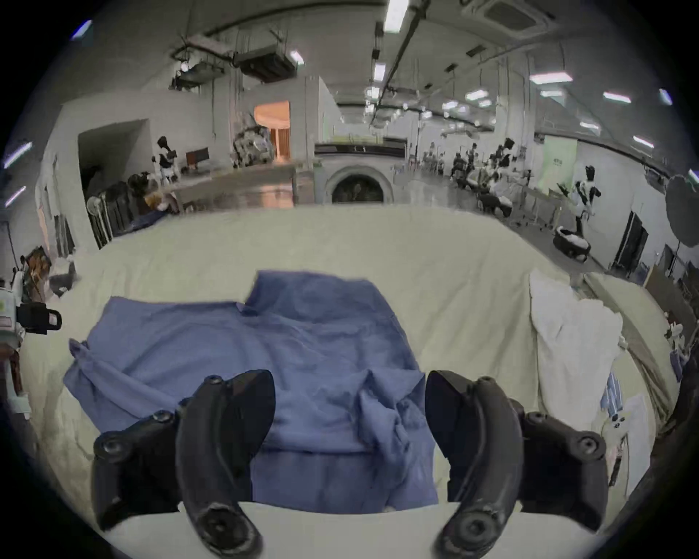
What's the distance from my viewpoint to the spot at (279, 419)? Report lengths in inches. The camera is 6.8 in from the spot at (279, 419).
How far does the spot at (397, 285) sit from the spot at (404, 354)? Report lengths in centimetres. My estimate is 15.3 cm.
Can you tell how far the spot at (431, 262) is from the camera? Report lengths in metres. Depth: 0.429 m.
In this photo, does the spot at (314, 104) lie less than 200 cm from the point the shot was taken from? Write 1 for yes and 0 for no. 0
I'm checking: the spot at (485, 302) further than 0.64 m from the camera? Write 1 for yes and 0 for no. 0
